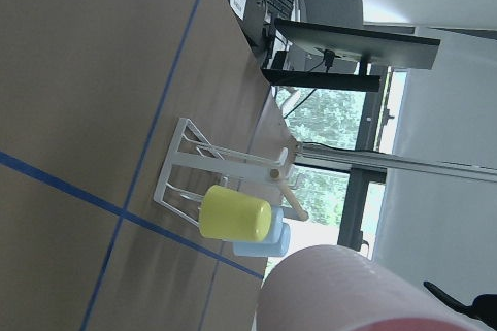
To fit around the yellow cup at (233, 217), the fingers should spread 6.6 centimetres.
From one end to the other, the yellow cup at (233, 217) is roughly 9.6 centimetres.
